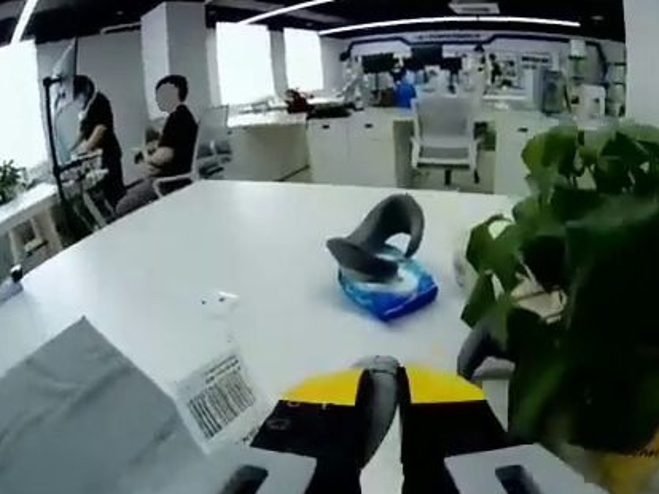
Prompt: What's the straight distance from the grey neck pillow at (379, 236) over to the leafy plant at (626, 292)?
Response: About 44.6 cm

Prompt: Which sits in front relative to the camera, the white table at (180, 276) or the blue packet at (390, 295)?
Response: The blue packet

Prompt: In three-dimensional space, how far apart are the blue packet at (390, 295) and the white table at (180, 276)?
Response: About 41.8 cm

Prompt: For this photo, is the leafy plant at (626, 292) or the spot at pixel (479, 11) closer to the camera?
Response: The leafy plant at (626, 292)

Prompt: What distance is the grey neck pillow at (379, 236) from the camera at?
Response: About 57.3 cm

